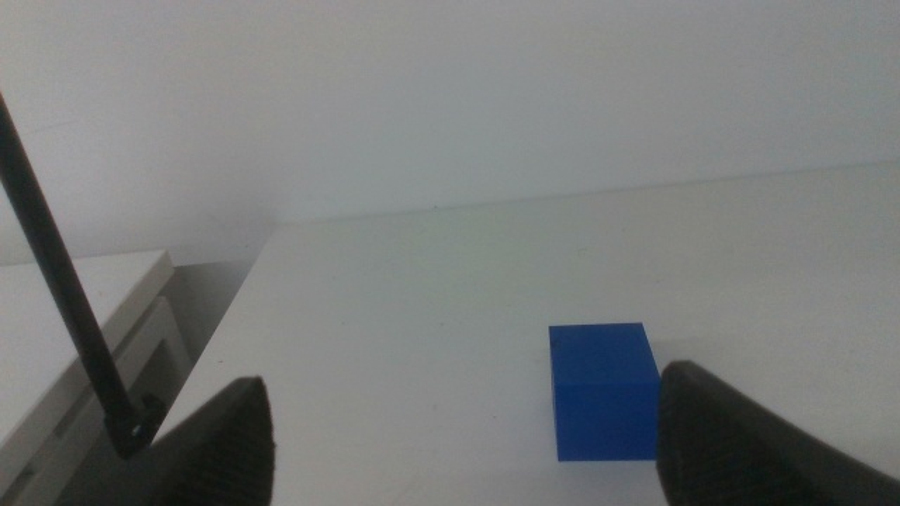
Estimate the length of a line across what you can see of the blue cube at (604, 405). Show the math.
True span ~ 6.9 cm
Edge pixels: (602, 325), (607, 460)
Span in pixels = sqrt((607 - 602)**2 + (460 - 325)**2) = 135 px
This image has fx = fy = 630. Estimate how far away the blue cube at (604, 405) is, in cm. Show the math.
Depth = focal length * true span / span in pixels = 630 * 6.9 / 135 = 32.2 cm
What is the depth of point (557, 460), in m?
0.337
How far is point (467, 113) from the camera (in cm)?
60.6
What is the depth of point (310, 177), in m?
0.641
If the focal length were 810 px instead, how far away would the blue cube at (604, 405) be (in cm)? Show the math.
Depth = focal length * true span / span in pixels = 810 * 6.9 / 135 = 41.4 cm
